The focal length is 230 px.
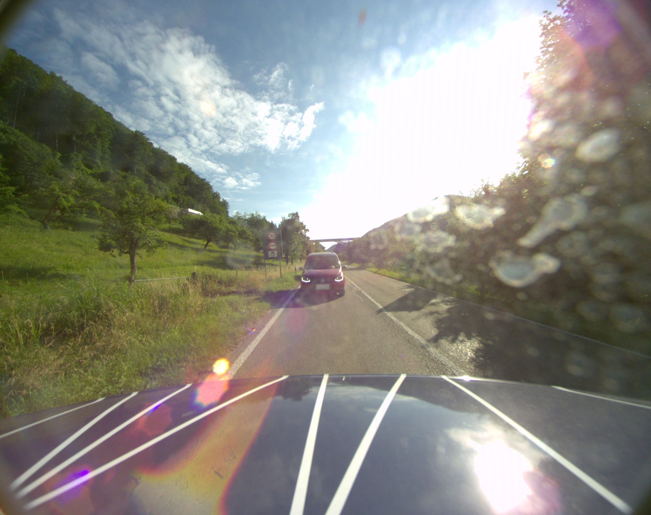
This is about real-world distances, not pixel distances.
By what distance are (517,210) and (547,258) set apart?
1.54 meters

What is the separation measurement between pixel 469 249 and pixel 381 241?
85.2 ft

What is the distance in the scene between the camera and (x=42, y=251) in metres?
14.8

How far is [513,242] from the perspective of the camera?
247 inches

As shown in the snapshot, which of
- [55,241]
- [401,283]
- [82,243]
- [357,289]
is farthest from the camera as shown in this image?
[82,243]

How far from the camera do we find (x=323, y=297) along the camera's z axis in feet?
31.5

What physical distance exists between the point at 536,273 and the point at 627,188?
3.68 meters

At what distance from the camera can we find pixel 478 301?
23.5 feet

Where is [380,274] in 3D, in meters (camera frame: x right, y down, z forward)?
(4.58, 1.24, 19.60)

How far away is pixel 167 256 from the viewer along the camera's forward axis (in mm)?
23602

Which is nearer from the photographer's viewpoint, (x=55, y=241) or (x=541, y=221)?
(x=541, y=221)

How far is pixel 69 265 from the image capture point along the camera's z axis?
13205 millimetres

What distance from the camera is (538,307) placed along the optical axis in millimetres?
6742

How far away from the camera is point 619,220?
14.8 ft

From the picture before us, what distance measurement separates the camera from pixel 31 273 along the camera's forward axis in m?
10.8

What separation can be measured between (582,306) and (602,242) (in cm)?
171

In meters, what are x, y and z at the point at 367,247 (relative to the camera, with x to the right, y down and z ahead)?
(6.16, -1.94, 35.04)

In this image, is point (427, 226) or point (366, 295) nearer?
point (366, 295)

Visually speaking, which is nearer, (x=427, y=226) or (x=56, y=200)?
(x=427, y=226)

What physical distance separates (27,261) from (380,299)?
1831 centimetres

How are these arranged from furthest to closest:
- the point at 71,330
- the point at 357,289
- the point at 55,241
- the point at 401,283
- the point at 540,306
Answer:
the point at 55,241, the point at 401,283, the point at 357,289, the point at 540,306, the point at 71,330

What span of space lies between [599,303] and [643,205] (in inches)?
181

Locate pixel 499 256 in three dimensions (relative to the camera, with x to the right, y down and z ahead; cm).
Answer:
(614, -12, 811)
